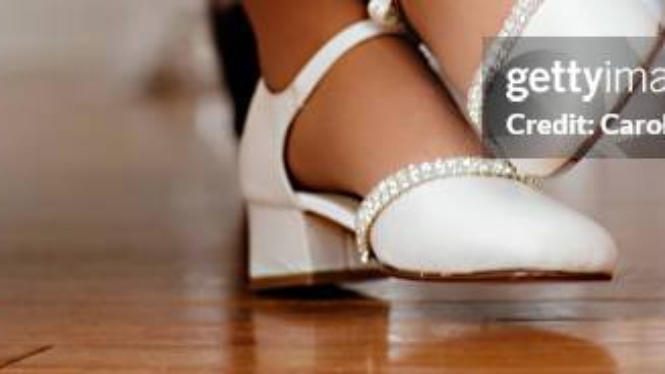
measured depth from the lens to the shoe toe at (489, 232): 1.098 m
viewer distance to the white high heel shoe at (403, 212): 1.142 m
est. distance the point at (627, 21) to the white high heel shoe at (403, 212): 0.144 m
